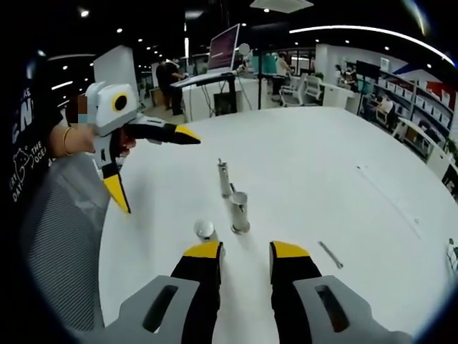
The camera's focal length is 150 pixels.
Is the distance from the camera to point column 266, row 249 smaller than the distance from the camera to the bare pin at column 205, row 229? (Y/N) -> N
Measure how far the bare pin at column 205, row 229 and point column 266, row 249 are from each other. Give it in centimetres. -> I'd say 9.2 centimetres.
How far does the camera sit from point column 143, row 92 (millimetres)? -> Depth: 3343 millimetres.
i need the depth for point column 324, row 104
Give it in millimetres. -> That's 2770 millimetres.
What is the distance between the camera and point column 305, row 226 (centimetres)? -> Estimated at 20.0 centimetres.
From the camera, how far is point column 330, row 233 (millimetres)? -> Close to 184 millimetres.
